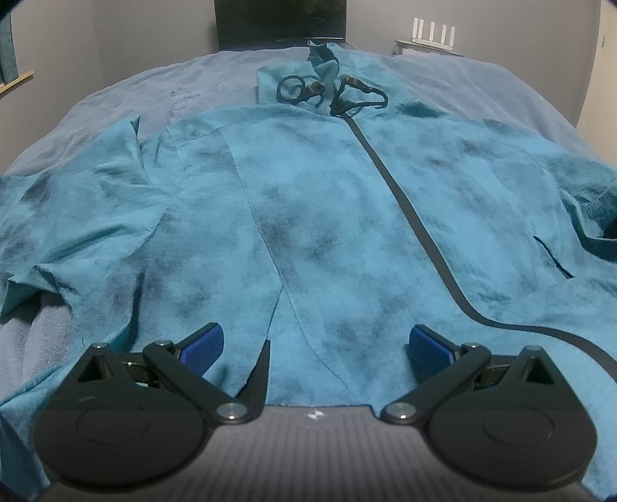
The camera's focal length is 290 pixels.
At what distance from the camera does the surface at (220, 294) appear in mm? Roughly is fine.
218
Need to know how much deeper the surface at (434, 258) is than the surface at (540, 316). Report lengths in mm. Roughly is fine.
72
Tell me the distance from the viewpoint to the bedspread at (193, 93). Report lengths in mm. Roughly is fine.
526
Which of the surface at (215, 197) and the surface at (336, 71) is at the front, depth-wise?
surface at (215, 197)
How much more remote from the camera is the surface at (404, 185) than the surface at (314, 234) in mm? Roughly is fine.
57
